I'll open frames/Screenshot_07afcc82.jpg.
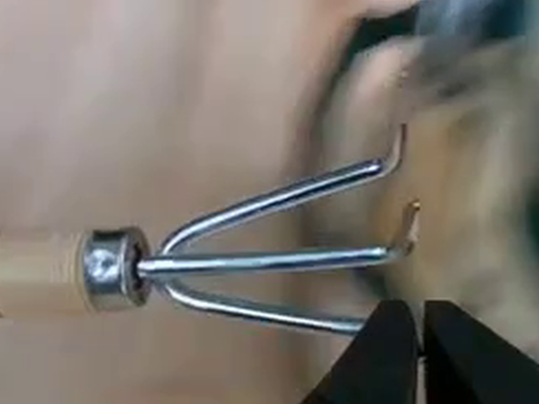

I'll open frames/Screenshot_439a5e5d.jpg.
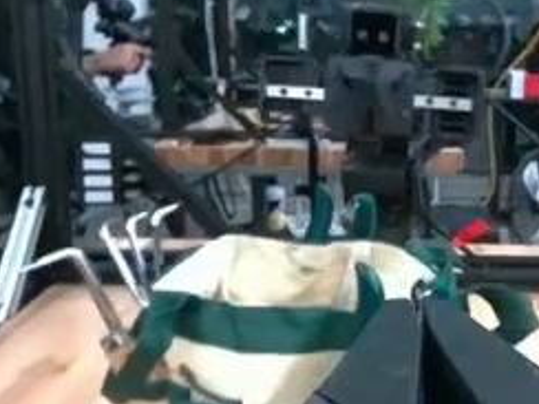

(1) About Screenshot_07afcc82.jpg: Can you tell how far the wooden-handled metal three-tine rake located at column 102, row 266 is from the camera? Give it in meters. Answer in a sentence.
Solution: In camera coordinates, the wooden-handled metal three-tine rake located at column 102, row 266 has a depth of 0.134 metres.
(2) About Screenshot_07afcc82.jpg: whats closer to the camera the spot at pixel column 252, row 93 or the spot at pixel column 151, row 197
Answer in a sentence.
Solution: Between the spot at pixel column 151, row 197 and the spot at pixel column 252, row 93, the nearer to the camera turns out to be the spot at pixel column 151, row 197.
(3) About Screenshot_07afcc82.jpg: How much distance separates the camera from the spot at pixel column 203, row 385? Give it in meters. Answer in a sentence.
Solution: The camera is separated from the spot at pixel column 203, row 385 by 0.253 metres.
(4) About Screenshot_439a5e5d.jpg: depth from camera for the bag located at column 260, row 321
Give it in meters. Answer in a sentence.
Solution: Along the camera's viewing axis, the bag located at column 260, row 321 is 0.301 metres out.
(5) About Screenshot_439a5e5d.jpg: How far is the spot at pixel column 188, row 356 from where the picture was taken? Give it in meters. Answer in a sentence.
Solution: The spot at pixel column 188, row 356 is at a depth of 0.308 metres.
